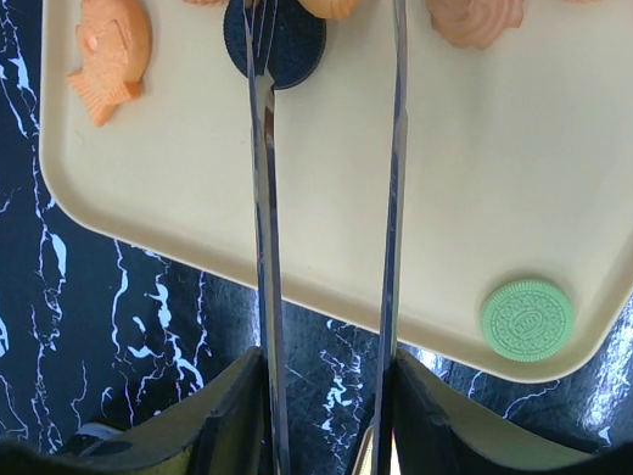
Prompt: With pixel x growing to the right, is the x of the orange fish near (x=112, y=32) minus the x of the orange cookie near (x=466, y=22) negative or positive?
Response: Negative

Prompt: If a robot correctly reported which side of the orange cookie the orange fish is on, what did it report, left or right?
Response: Left

